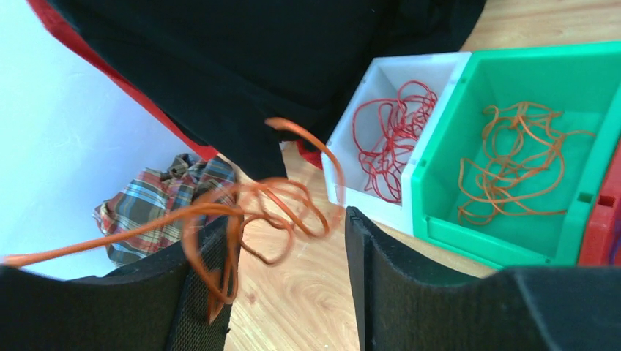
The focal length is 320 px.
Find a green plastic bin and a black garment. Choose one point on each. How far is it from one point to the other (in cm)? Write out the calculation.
Green plastic bin: pixel (562, 77), depth ≈ 26.0 cm
Black garment: pixel (236, 62), depth ≈ 32.4 cm
Offset in the image plane ≈ 28.8 cm
Depth offset = 32.4 − 26.0 = 6.4 cm
Straight-line distance = √(offset in the image plane² + depth offset²) = √(28.8² + 6.4²) = 29.5 cm
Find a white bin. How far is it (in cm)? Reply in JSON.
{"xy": [436, 69], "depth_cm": 32.9}
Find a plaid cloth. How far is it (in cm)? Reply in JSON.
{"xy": [160, 191], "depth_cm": 54.3}
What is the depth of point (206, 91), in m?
0.30
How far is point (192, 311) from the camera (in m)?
0.08
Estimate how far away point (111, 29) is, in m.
0.25
